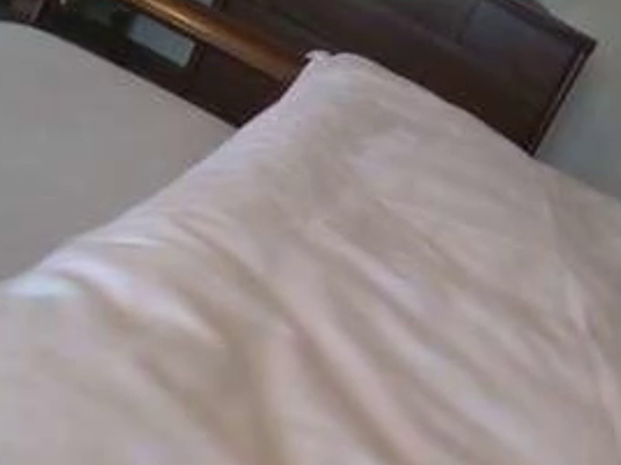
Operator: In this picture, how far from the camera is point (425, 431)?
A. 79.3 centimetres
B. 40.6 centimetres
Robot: B. 40.6 centimetres
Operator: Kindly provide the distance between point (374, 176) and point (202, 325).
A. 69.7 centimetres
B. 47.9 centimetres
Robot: B. 47.9 centimetres
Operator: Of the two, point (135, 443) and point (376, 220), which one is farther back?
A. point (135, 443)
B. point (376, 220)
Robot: B. point (376, 220)
